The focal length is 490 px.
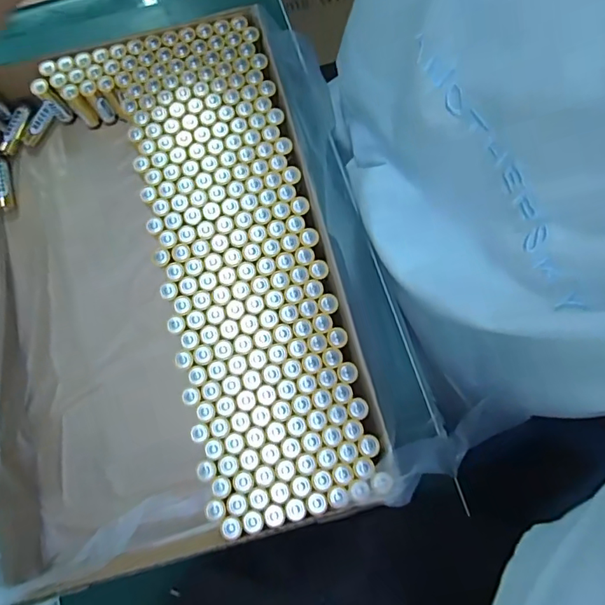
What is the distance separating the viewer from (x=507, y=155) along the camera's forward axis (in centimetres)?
25.7

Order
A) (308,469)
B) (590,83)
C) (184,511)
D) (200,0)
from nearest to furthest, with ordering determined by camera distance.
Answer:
(590,83) < (308,469) < (184,511) < (200,0)

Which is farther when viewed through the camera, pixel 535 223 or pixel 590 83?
pixel 535 223

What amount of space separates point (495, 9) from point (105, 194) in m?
0.31

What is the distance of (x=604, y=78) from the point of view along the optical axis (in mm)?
184

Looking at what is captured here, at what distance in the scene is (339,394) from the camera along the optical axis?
0.34 m

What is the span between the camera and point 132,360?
1.252 feet

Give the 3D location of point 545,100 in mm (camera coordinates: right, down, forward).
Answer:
(105, -88, 212)

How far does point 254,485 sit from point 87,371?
158mm

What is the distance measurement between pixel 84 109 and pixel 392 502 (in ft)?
1.23

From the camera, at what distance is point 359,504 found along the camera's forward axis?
324 millimetres

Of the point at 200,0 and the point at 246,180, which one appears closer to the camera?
the point at 246,180

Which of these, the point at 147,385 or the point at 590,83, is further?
the point at 147,385

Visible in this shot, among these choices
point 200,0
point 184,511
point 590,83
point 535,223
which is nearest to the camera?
point 590,83

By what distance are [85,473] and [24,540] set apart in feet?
0.17

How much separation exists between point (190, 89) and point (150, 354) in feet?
0.68

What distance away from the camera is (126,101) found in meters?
0.36

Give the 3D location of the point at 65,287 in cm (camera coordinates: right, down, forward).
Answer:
(-19.3, -1.3, 38.5)

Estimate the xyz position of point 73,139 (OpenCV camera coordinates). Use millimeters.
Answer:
(-198, -140, 400)

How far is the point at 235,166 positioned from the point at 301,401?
0.17m

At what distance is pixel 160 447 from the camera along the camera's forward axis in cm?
37.2

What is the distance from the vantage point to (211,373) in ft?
1.09

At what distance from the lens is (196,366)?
1.093 feet
